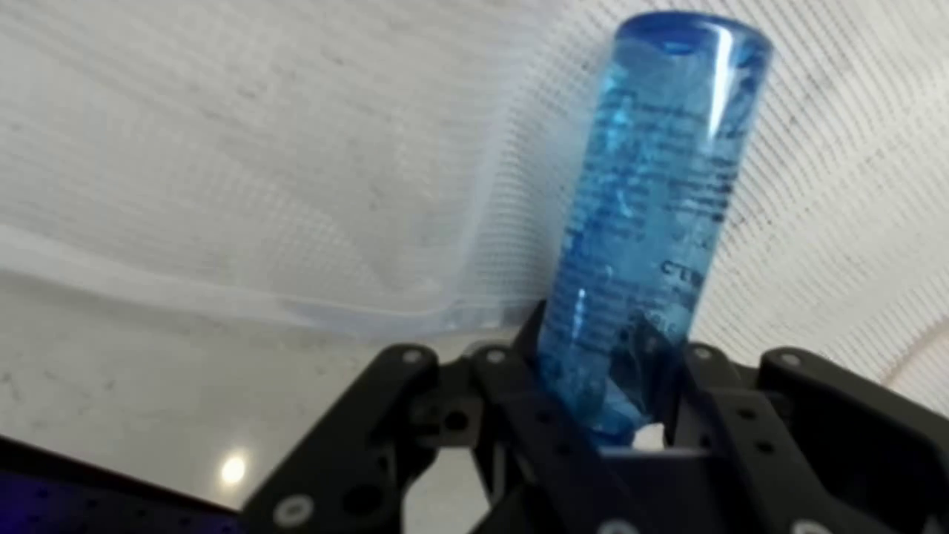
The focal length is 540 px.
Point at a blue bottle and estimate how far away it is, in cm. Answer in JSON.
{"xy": [653, 199], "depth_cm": 11.5}
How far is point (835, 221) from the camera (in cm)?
16.3
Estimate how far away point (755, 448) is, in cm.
8.8
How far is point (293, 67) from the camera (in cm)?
11.9
